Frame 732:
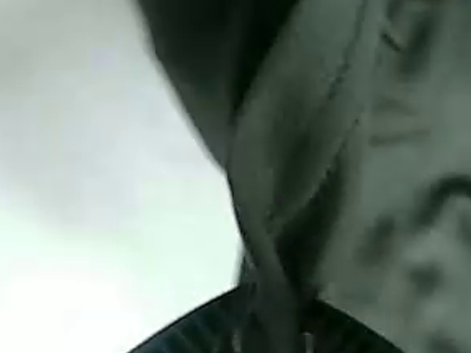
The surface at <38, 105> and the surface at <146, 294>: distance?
2.0 inches
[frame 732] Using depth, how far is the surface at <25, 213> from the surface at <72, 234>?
0.4 inches
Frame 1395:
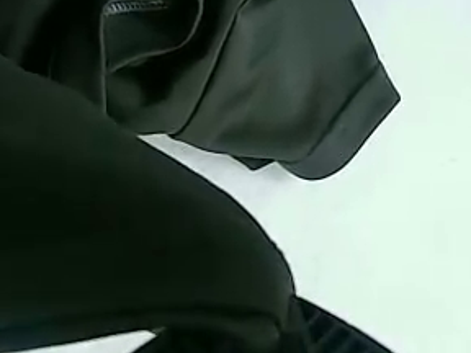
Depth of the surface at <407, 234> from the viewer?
13.2 inches
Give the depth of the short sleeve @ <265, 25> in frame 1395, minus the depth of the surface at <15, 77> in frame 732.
4.2 inches
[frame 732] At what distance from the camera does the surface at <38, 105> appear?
6.7 inches
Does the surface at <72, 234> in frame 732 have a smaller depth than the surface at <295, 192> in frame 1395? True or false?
True
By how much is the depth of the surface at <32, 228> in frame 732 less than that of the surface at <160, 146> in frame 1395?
4.7 inches
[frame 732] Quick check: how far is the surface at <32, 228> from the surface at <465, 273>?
4.2 inches
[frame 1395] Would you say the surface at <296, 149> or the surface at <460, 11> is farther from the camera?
The surface at <460, 11>
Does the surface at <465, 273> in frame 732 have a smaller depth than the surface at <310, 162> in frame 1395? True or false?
True
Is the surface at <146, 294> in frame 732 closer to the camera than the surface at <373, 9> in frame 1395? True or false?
True
